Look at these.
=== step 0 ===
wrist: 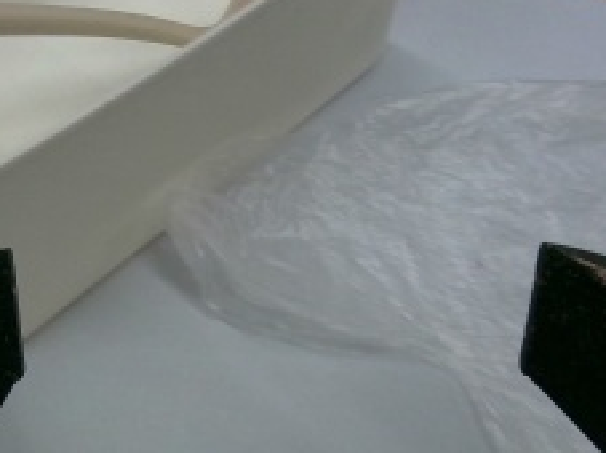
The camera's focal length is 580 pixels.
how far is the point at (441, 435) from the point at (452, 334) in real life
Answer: About 37 mm
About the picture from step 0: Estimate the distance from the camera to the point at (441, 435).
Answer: About 196 mm
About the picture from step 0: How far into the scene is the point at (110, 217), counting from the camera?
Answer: About 193 mm
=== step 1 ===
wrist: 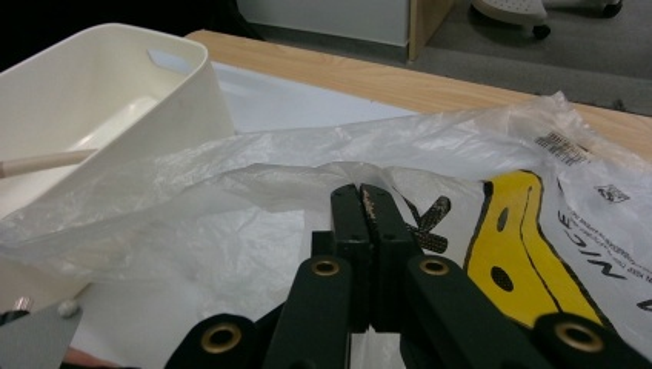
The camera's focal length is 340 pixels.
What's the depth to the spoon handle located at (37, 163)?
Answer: About 276 mm
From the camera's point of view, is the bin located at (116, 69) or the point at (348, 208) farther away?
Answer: The bin located at (116, 69)
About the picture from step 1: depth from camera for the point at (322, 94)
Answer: About 378 mm
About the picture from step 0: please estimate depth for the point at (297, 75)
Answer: About 234 mm
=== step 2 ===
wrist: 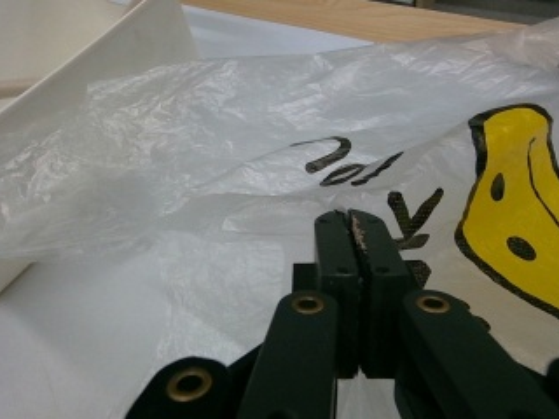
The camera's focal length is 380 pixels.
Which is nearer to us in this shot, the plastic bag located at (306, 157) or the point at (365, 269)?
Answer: The point at (365, 269)
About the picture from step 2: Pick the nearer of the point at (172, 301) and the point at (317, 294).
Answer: The point at (317, 294)
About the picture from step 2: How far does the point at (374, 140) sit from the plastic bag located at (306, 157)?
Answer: About 46 mm
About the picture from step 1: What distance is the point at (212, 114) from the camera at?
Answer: About 302 mm
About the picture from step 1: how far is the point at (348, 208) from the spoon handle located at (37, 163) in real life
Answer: About 308 mm
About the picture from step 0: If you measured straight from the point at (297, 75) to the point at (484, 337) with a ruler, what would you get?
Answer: About 120 mm
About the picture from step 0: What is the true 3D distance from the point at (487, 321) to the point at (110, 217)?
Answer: About 139 mm
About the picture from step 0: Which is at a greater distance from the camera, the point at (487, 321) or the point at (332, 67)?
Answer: The point at (332, 67)
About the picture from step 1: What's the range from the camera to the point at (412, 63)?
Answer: About 1447 mm
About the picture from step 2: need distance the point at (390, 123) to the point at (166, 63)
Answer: About 162 mm
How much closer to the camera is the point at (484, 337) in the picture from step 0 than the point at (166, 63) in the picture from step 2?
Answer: 57 mm
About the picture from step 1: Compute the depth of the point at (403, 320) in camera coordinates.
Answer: About 73 mm
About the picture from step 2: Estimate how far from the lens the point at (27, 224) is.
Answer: About 227 mm
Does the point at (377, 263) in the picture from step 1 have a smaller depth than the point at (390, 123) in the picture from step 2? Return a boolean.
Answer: True
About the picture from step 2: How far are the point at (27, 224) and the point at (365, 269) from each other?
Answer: About 220 mm
